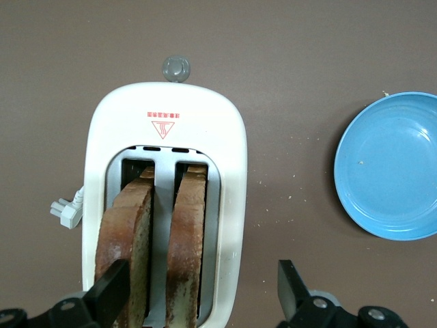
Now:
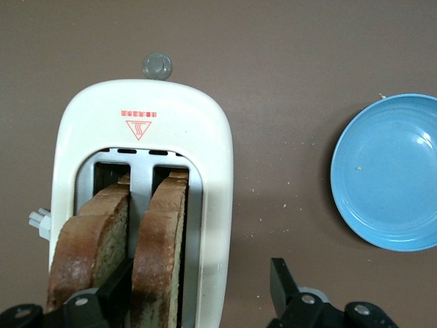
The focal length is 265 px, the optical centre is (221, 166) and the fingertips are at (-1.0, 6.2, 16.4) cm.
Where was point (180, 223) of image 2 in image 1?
[203, 214]
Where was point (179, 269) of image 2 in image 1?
[201, 254]
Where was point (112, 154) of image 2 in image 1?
[138, 151]
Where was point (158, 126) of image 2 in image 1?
[181, 126]
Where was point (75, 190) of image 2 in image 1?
[105, 184]
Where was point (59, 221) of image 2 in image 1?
[91, 212]
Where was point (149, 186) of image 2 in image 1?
[172, 181]
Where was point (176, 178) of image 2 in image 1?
[194, 172]
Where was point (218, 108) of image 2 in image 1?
[235, 109]
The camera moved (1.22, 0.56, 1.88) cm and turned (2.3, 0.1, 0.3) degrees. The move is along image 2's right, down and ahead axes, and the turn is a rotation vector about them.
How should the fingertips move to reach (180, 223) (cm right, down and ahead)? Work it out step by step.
In image 1: (203, 214)
Lens distortion: small
With the camera's turn undone = (203, 214) rotated by (-2.3, -0.1, -0.3) degrees = (203, 225)
Shift in x = 203 - 180 = 23 px
Pixels from centre = 203 - 221 = -18 px
Depth = (focal length * move right - pixels from centre * move ahead) / shift = (265 * 1.22 - (-18) * 1.88) / 23 = (323.3 - (-33.84)) / 23 = 357.14 / 23 = 15.5 cm
Right of the camera = (x - centre x) * depth / focal length = (180 - 221) * 15.5 / 265 = -2.4 cm
Down from the camera = (y - centre y) * depth / focal length = (223 - 166) * 15.5 / 265 = 3.3 cm
From the fingertips = (right, down, depth) - fingertips = (-2.4, 3.3, 15.5) - (-1.0, 6.2, 16.4) = (-1.4, -2.9, -0.9) cm
Between the fingers? no
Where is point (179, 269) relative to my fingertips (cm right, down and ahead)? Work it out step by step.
In image 1: (201, 254)
Lens distortion: small
With the camera's turn undone = (201, 254) rotated by (-2.3, -0.1, -0.3) degrees = (201, 266)
Shift in x = 201 - 179 = 22 px
Pixels from centre = 201 - 221 = -20 px
Depth = (focal length * move right - pixels from centre * move ahead) / shift = (265 * 1.22 - (-20) * 1.88) / 22 = (323.3 - (-37.6)) / 22 = 360.9 / 22 = 16.4 cm
Right of the camera = (x - centre x) * depth / focal length = (179 - 221) * 16.4 / 265 = -2.6 cm
Down from the camera = (y - centre y) * depth / focal length = (269 - 166) * 16.4 / 265 = 6.4 cm
From the fingertips = (right, down, depth) - fingertips = (-2.6, 6.4, 16.4) - (-1.0, 6.2, 16.4) = (-1.6, 0.2, 0.0) cm
Between the fingers? yes
